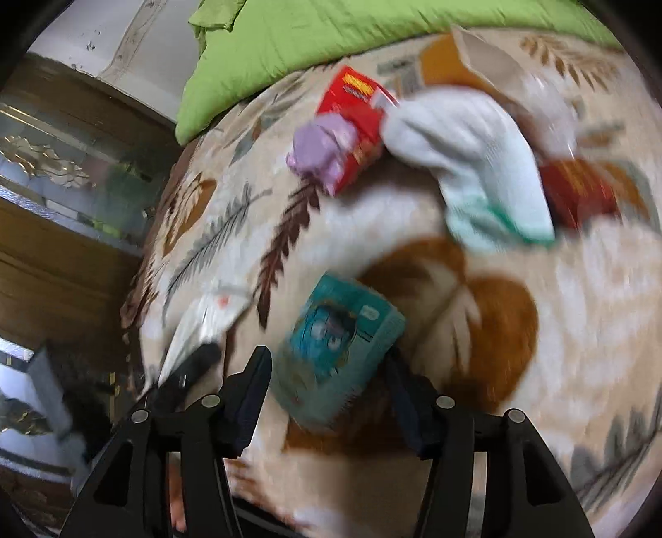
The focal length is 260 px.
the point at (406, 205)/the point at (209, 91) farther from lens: point at (209, 91)
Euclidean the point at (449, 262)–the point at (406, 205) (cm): 5
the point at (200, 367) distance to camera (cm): 15
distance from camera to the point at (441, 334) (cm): 12
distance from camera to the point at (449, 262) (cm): 13
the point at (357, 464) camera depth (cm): 11
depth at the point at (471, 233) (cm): 11
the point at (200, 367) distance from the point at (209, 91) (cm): 53
